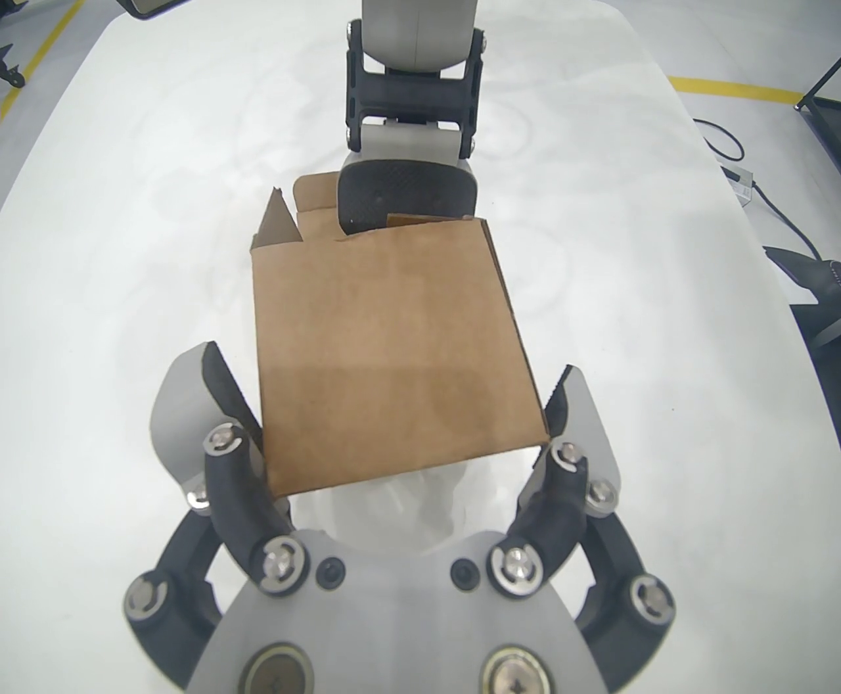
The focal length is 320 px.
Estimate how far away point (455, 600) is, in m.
0.055
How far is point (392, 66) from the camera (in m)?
0.111
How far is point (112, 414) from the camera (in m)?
0.171
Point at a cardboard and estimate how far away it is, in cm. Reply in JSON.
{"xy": [392, 362], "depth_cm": 9.5}
